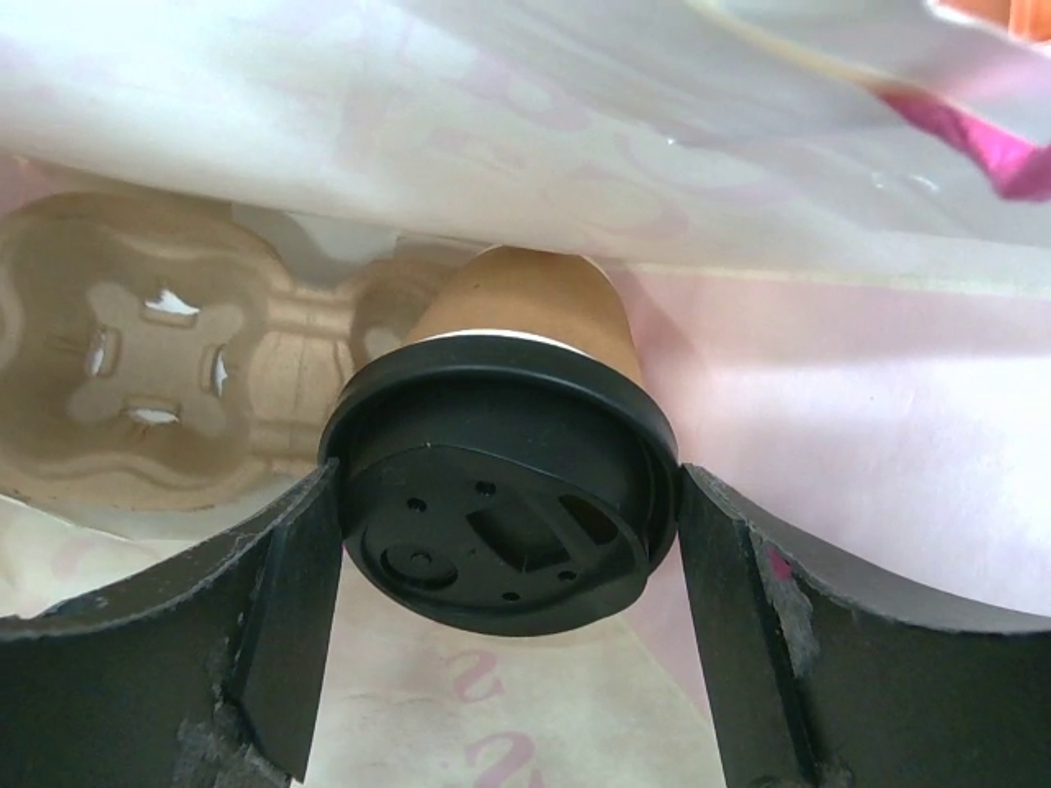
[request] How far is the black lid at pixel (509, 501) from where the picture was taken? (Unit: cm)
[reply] 13.3 centimeters.
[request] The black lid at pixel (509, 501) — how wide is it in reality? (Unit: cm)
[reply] 7.0 centimeters.
